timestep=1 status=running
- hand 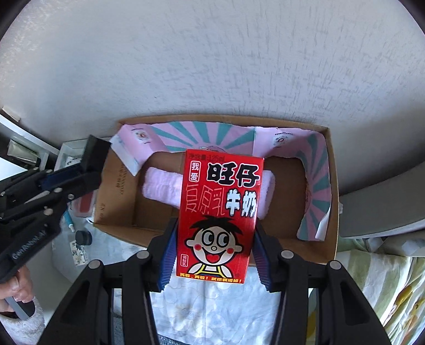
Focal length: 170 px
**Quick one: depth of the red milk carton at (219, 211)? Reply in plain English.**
The red milk carton at (219, 211) is at a depth of 98 millimetres.

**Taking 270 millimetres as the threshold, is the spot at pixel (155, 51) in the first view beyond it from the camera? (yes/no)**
No

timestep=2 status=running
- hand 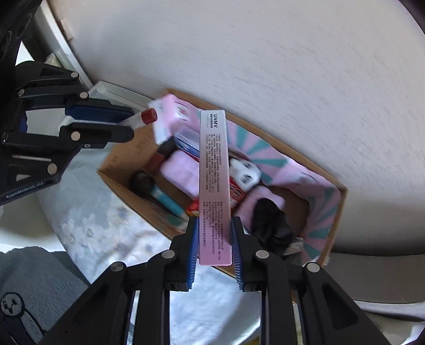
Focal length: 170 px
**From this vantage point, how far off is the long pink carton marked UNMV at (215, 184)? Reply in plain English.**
The range from the camera to the long pink carton marked UNMV at (215, 184) is 128 millimetres.

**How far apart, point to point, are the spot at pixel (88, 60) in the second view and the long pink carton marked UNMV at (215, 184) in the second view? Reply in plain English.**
The Euclidean distance from the spot at pixel (88, 60) in the second view to the long pink carton marked UNMV at (215, 184) in the second view measures 553 millimetres.

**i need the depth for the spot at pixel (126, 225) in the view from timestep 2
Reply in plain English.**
From the lens, the spot at pixel (126, 225) in the view from timestep 2 is about 268 millimetres away.

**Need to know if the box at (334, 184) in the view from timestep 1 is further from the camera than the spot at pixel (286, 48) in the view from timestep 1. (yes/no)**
Yes

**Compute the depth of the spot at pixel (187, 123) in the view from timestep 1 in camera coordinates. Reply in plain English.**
The distance between the lens and the spot at pixel (187, 123) in the view from timestep 1 is 226 millimetres.

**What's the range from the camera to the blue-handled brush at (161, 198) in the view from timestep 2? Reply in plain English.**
The depth of the blue-handled brush at (161, 198) in the view from timestep 2 is 268 millimetres.

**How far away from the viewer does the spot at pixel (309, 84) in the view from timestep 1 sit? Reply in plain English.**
The range from the camera to the spot at pixel (309, 84) in the view from timestep 1 is 144 millimetres.

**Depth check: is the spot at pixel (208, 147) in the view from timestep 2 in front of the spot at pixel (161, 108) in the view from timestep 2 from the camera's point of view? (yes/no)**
Yes

